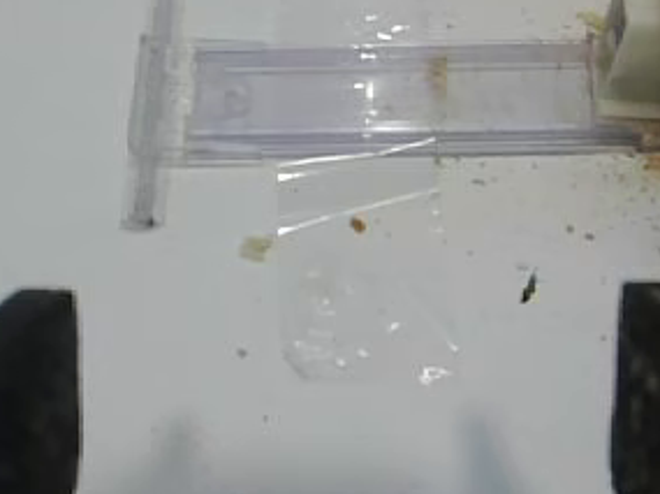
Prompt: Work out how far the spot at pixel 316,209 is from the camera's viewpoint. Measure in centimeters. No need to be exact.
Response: 30 centimeters

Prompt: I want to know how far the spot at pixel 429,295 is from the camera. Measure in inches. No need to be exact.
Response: 11 inches

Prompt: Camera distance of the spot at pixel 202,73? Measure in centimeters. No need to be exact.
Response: 32 centimeters

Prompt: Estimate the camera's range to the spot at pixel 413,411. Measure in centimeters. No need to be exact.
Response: 27 centimeters

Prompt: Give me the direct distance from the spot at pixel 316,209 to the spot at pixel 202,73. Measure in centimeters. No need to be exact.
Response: 5 centimeters

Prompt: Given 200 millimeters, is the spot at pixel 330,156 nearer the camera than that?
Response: no

